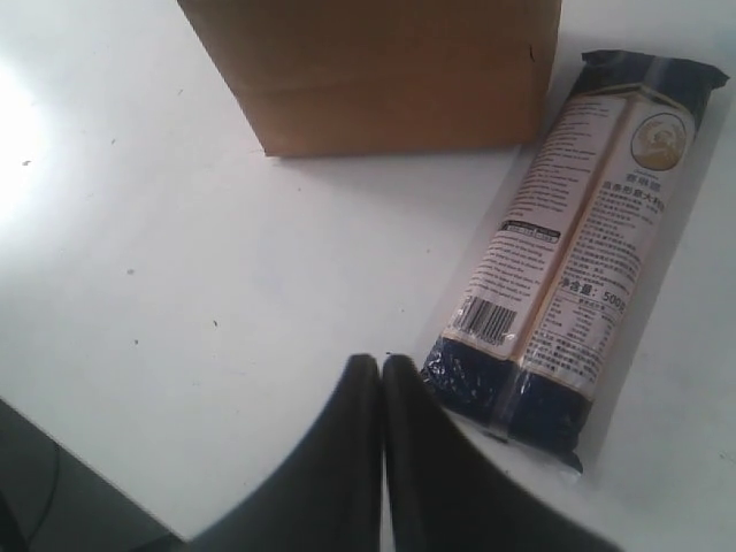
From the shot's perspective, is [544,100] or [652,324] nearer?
[652,324]

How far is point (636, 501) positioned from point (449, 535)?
0.260 m

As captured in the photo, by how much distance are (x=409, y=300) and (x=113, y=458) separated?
7.87 inches

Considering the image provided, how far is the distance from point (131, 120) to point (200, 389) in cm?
28.7

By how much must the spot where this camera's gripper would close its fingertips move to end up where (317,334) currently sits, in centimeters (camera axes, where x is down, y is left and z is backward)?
(2.0, 3.0, -23.8)

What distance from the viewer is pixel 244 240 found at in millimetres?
414

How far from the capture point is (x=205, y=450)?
33.0cm

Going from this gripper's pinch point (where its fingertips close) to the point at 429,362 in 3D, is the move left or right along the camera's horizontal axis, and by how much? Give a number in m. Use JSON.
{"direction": "right", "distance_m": 0.036}

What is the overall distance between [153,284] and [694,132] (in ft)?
1.212

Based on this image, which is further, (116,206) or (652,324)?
(116,206)

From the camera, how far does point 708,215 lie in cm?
34.7

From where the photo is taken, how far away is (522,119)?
0.370m

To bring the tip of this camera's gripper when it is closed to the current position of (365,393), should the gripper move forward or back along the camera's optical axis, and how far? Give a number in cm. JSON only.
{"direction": "back", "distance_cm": 2.2}

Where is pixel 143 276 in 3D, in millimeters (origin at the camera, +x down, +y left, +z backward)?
(17, 161, -412)

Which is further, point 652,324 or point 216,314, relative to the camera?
point 216,314

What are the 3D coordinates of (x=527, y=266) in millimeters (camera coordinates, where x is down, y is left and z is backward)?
(8, -92, -325)

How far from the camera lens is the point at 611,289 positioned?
30.7cm

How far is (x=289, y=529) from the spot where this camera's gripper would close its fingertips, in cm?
6.0

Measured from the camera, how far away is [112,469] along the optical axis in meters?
0.334

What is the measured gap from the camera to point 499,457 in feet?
0.976

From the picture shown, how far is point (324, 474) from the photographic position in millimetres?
74

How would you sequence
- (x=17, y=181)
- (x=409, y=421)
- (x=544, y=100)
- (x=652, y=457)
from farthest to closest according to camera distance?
(x=17, y=181) → (x=544, y=100) → (x=652, y=457) → (x=409, y=421)

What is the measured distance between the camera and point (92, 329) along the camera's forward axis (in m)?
0.394

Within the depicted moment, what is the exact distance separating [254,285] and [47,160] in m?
0.263

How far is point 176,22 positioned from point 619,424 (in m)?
0.556

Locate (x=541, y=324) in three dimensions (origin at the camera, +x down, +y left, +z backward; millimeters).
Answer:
(38, -93, -303)

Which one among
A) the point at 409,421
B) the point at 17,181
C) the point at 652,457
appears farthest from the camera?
the point at 17,181
